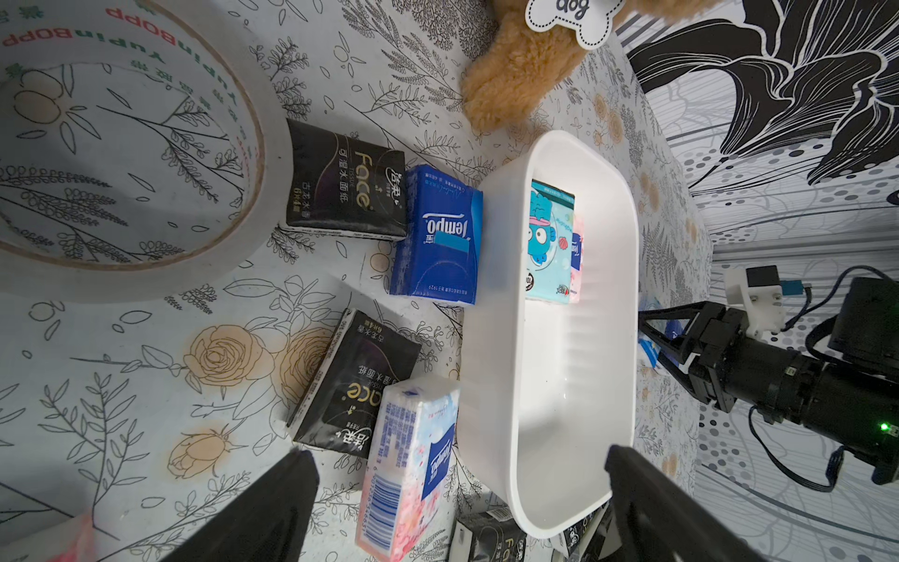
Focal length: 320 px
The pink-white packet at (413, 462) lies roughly 0.07 m from the fingertips.
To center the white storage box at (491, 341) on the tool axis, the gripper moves 0.02 m to the right and 0.03 m down.
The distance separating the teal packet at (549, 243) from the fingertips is 0.15 m.
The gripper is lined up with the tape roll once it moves 0.13 m to the left and 0.08 m up.
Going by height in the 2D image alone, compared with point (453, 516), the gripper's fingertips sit higher.
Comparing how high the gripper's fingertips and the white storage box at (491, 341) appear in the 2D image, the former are lower.
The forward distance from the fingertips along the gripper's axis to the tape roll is 0.08 m.
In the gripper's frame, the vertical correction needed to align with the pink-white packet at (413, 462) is 0.05 m down.
